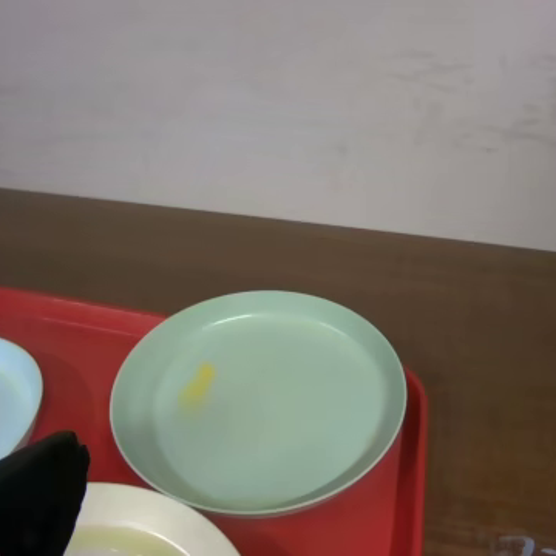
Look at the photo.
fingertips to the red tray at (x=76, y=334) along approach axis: 27.2 centimetres
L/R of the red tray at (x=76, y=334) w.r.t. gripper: left
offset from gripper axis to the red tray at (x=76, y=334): left 19.9 centimetres, then down 13.8 centimetres
